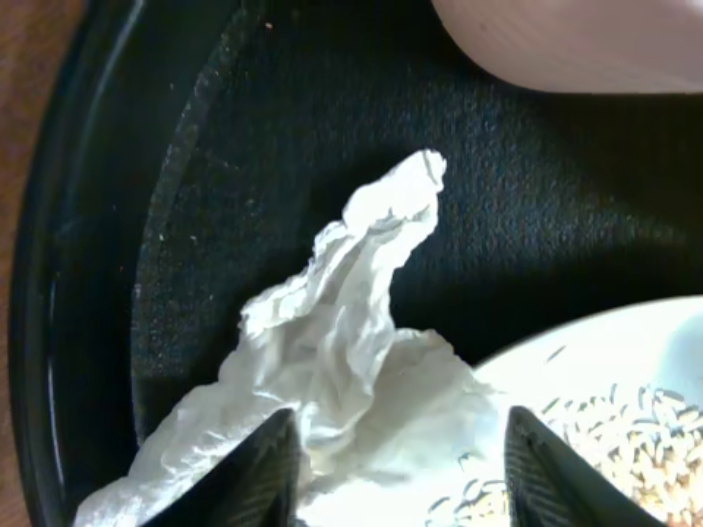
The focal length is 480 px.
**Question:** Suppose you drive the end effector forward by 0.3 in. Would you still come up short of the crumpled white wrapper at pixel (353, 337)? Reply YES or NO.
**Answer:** YES

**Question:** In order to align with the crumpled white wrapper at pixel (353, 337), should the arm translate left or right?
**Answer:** Left, judging by the image.

